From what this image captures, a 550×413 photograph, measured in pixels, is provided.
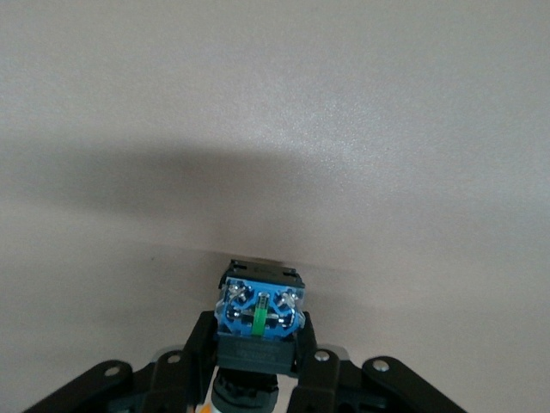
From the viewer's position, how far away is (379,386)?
0.100 m

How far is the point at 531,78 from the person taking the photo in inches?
6.44

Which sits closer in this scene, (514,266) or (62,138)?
(62,138)

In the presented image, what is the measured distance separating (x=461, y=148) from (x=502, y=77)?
39 mm

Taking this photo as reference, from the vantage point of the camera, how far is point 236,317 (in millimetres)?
135

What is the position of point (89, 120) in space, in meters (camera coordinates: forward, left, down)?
(0.154, 0.088, -0.041)

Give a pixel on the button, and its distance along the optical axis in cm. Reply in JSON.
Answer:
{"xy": [257, 311], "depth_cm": 13.5}

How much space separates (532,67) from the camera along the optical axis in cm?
16.3

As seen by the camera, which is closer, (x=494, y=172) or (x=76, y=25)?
(x=76, y=25)

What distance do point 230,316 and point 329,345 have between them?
6.6 centimetres

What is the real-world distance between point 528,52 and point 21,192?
10.01 inches

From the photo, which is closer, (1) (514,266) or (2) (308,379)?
(2) (308,379)

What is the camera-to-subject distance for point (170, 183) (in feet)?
0.529

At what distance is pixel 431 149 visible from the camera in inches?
6.54

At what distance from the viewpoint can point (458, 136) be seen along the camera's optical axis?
166 mm

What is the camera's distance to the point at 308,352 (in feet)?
0.389

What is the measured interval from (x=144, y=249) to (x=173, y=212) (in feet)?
0.078

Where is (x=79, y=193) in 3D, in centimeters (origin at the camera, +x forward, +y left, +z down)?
(15.9, 9.5, -0.7)
